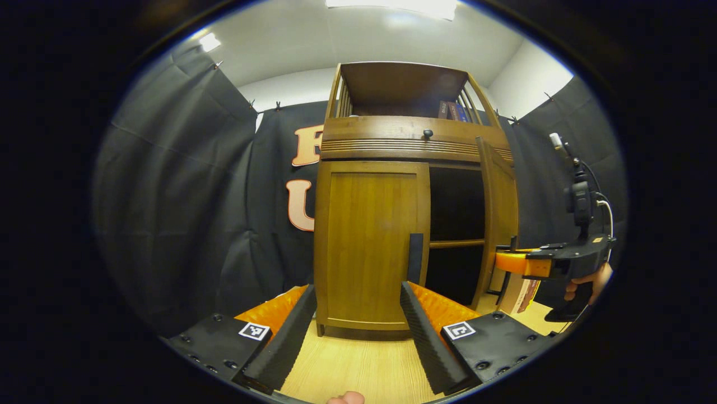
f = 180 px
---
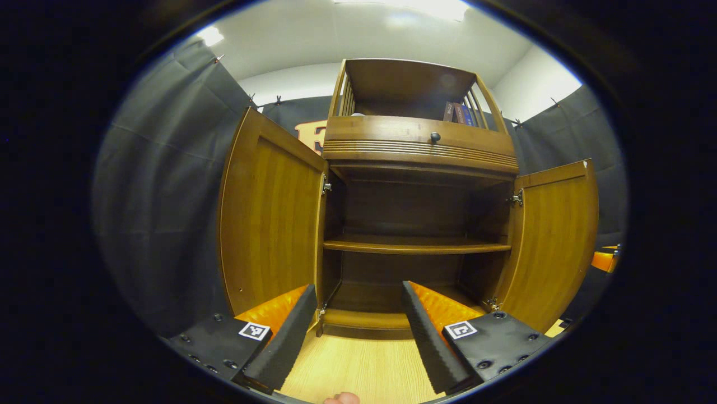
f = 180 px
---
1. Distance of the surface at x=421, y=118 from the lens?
about 41.9 cm
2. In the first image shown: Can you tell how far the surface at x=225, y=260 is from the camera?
about 74.6 cm
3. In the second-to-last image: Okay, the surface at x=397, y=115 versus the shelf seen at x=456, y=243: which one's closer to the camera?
the shelf seen at x=456, y=243
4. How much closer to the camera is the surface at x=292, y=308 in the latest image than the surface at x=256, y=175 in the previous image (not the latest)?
90.5 cm
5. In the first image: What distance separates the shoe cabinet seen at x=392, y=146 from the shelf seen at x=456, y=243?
about 32.9 cm
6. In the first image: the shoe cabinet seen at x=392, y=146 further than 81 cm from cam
no
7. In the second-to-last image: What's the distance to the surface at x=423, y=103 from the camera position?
about 76.3 cm
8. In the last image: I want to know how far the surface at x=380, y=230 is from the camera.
about 76.1 cm
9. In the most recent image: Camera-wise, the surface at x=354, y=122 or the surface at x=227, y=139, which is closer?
the surface at x=354, y=122
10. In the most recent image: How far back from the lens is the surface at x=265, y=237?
about 24.6 cm
